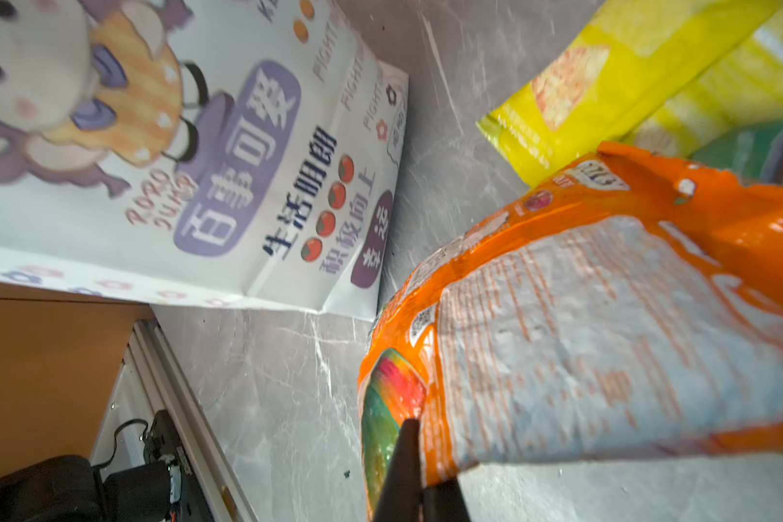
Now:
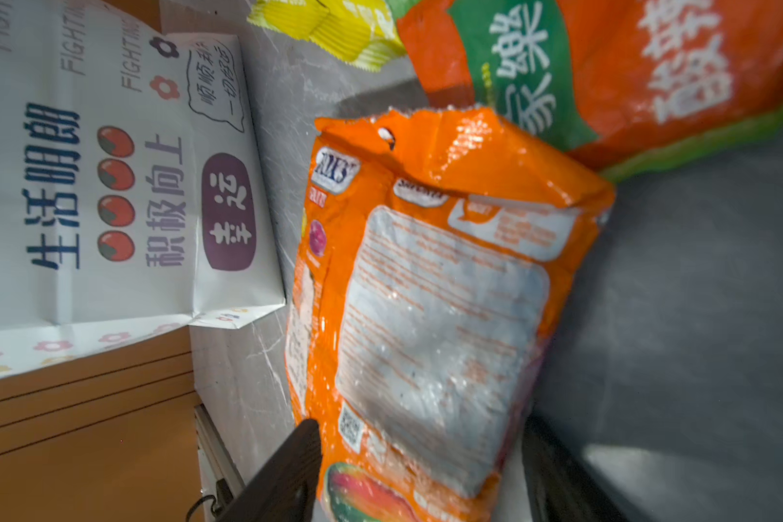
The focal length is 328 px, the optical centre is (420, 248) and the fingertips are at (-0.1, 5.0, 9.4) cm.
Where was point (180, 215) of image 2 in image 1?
[355, 237]
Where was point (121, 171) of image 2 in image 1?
[340, 193]
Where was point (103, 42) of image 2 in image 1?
[366, 85]
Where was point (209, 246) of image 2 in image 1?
[357, 264]
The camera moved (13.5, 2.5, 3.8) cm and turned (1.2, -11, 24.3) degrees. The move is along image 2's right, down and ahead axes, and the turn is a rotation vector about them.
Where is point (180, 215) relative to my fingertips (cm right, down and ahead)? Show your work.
Same point in image 1: (355, 237)
Lens distortion: small
With the camera's turn undone = (355, 237) rotated by (-1.2, 11, -24.3) degrees = (420, 258)
Shift in x = 420 - 180 = 240 px
Pixels from centre = 420 - 420 = 0 px
Depth = (focal length × move right - pixels from centre × move ahead) / shift = (328 × 13.5 - 0 × 3.8) / 240 = (4428 - 0) / 240 = 4428 / 240 = 18.4 cm
Right of the camera ≈ -13.4 cm
Down from the camera ≈ -1.7 cm
Offset = (right, down, depth) - fingertips = (-13.4, -1.7, 18.4) - (-0.1, 5.0, 9.4) = (-13.3, -6.7, 9.0) cm
If I closed now, would that point be between the fingertips? no
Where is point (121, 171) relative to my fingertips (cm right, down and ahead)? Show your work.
Same point in image 1: (340, 193)
Lens distortion: small
With the camera's turn undone = (340, 193) rotated by (-1.2, 11, -24.3) degrees = (389, 225)
Shift in x = 389 - 121 = 268 px
Pixels from centre = 389 - 420 = -31 px
Depth = (focal length × move right - pixels from centre × move ahead) / shift = (328 × 13.5 - (-31) × 3.8) / 268 = (4428 - (-117.8)) / 268 = 4545.8 / 268 = 17.0 cm
Right of the camera ≈ -15.5 cm
Down from the camera ≈ -3.7 cm
Offset = (right, down, depth) - fingertips = (-15.5, -3.7, 17.0) - (-0.1, 5.0, 9.4) = (-15.4, -8.7, 7.6) cm
If I closed now, would that point be between the fingertips? no
